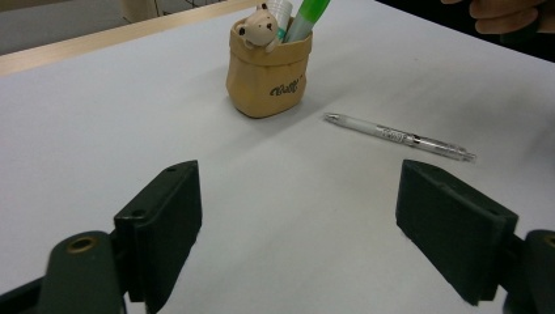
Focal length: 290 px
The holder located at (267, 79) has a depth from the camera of 10.2 in.
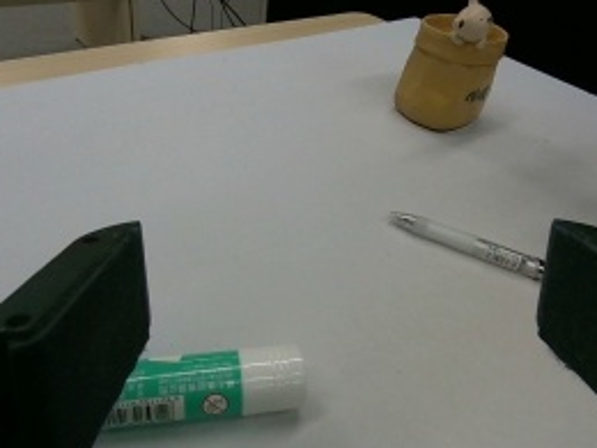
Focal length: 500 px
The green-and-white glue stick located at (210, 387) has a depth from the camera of 7.5 in.
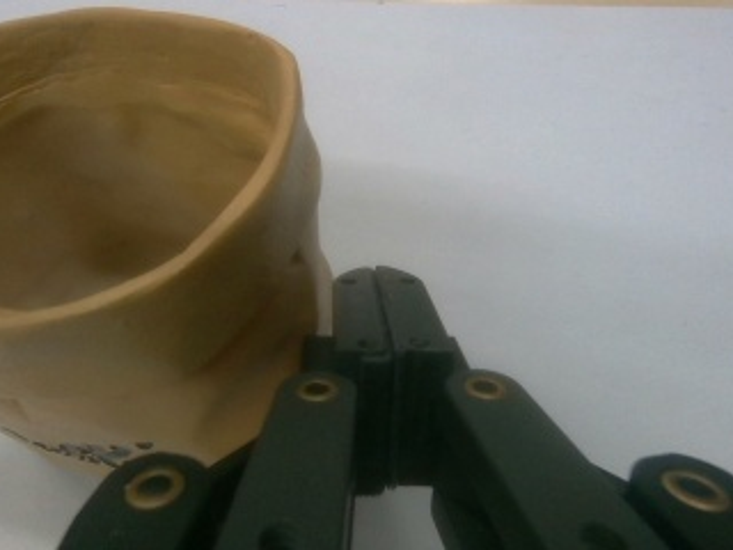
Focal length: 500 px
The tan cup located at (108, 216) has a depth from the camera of 4.8 in.
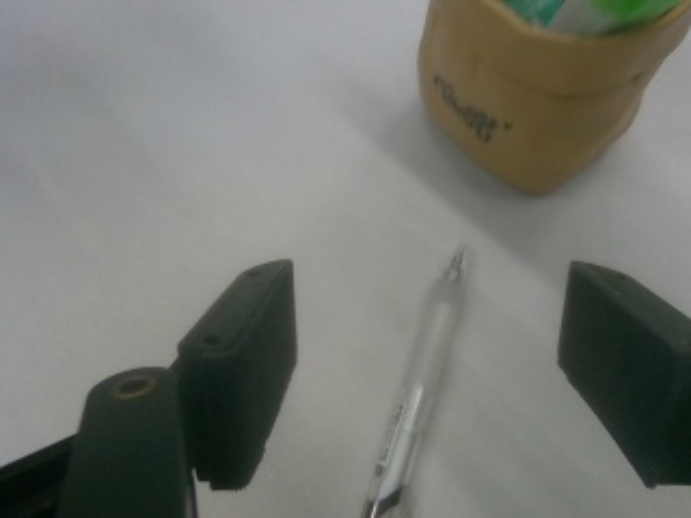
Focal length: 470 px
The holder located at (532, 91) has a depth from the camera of 5.2 in.
